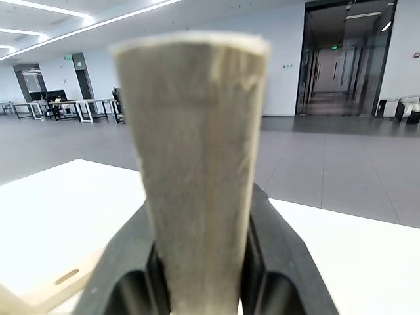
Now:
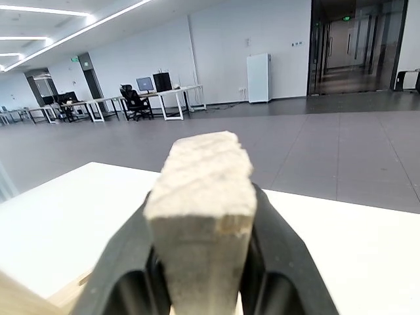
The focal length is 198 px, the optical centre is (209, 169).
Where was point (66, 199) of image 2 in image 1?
[48, 194]
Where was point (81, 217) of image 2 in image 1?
[63, 213]
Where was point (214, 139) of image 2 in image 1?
moved
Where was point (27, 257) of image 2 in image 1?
[0, 252]
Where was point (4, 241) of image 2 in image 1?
out of view
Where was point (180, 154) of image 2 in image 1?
moved
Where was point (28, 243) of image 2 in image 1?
[2, 237]
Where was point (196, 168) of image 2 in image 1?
moved
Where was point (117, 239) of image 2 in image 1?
on the gripper
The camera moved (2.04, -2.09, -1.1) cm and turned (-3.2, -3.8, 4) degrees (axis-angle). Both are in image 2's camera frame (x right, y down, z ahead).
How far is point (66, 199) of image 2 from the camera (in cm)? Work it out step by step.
Match in image 1: (48, 194)
Lens distortion: small
Corrected for the turn = (48, 194) rotated by (3.2, 3.8, -4) degrees = (71, 192)
Shift in y = 192 − 199 = -7 px, too small to triangulate
Depth by eye ≈ 56.5 cm
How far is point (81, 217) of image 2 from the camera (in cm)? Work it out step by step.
Match in image 1: (63, 213)
Lens distortion: small
Corrected for the turn = (63, 213) rotated by (3.2, 3.8, -4) degrees = (87, 209)
Shift in y = 209 − 217 = -8 px, too small to triangulate
Depth by eye ≈ 47.5 cm
